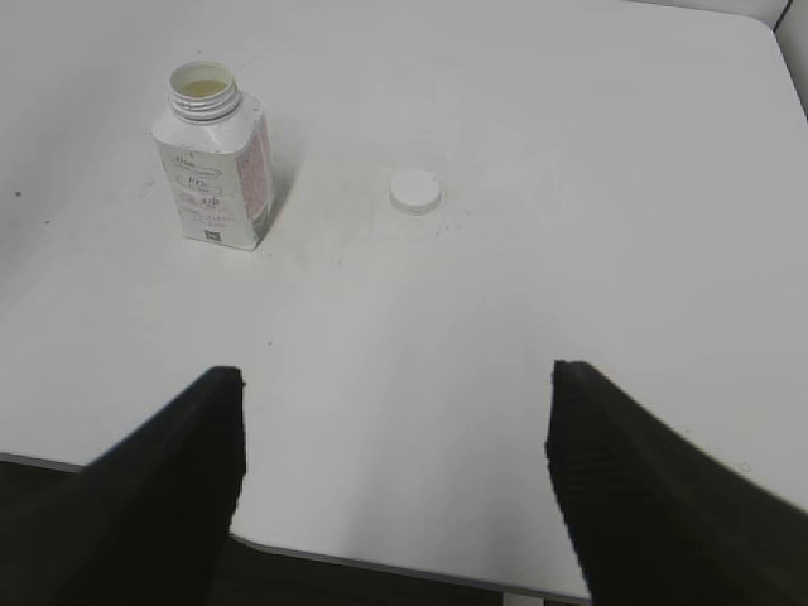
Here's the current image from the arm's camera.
Operator: Determine the physical width of the bottle at (211,139). Give it in cm.
Robot: ~6.5 centimetres
Operator: What's the span of the bottle at (211,139) along its longest direction, in cm?
Robot: ~12.2 centimetres
Operator: What is the distance between the camera and the bottle at (211,139), in cm?
Robot: ~35.8 centimetres
